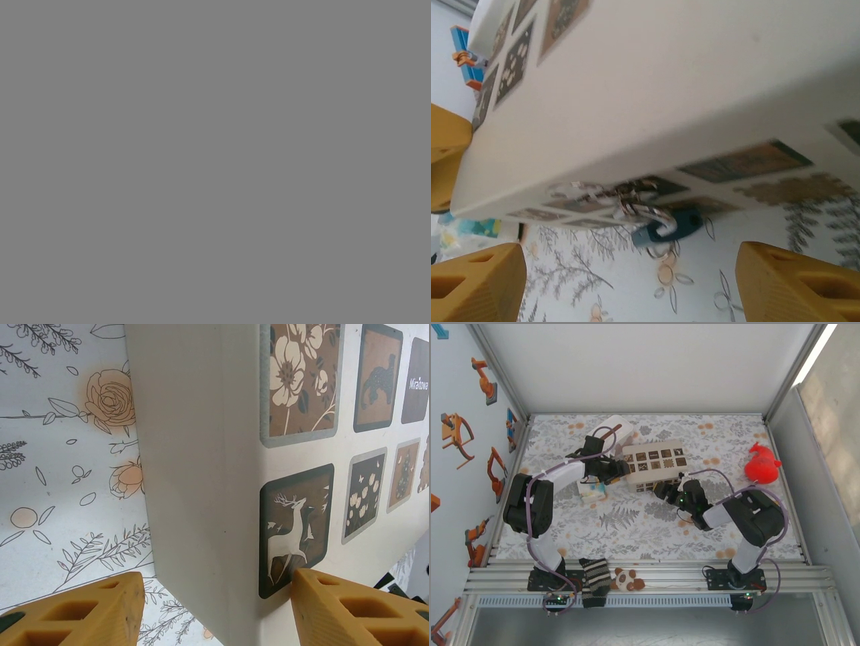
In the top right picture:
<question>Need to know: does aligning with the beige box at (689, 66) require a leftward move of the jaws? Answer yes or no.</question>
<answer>No</answer>
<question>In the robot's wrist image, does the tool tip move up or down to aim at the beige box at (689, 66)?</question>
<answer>up</answer>
